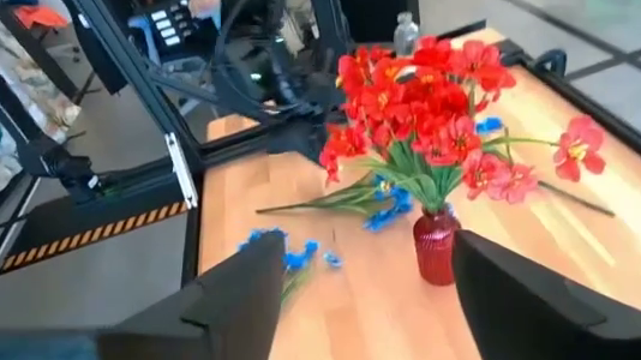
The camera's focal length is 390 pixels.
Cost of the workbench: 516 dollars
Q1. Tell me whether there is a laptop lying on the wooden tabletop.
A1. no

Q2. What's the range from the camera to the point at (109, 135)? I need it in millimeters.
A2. Estimated at 2933 millimeters.

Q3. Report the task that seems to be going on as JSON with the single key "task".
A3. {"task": "arranging artificial flowers in a vase"}

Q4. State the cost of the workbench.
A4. 516 dollars

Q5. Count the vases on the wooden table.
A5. one vase

